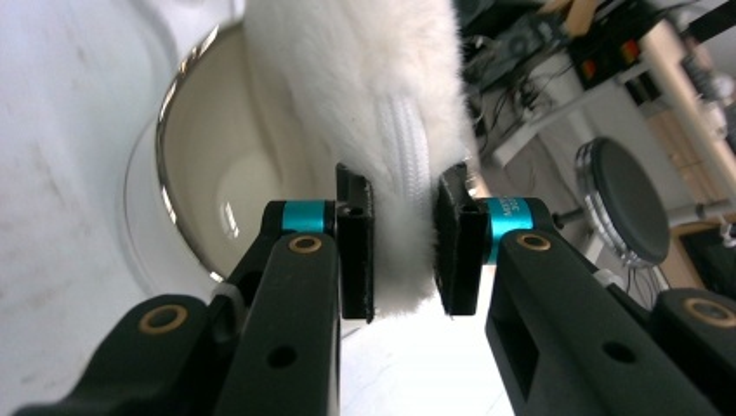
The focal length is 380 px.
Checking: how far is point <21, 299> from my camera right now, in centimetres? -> That's 15.0 cm.
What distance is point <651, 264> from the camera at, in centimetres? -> Around 80.2 cm.
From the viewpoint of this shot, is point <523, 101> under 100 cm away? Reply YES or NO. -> NO
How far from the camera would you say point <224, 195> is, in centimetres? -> Estimated at 18.9 cm.
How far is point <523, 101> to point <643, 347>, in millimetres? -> Looks like 1932 mm.
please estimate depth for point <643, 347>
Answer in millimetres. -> Its depth is about 50 mm.
